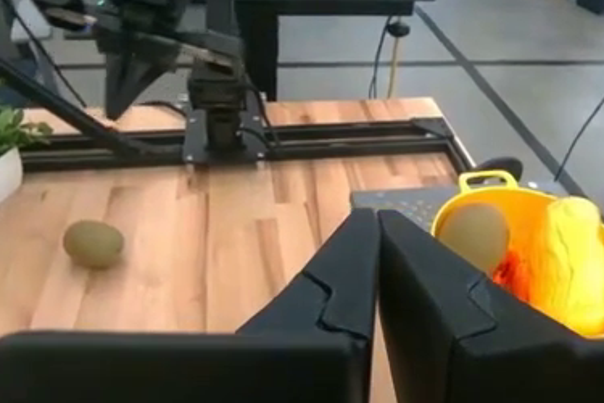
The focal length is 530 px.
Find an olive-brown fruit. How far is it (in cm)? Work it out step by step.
Pixel: (92, 240)
Edge pixels: (93, 221), (93, 268)
Span in pixels = 268 - 221 = 47 px
True span: about 5.5 cm
Depth = focal length * true span / span in pixels = 530 * 5.5 / 47 = 62.0 cm
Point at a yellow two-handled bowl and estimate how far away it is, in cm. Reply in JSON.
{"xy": [522, 202], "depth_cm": 44.7}
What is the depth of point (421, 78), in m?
3.058
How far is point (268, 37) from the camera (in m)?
1.145
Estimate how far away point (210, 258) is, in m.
0.656
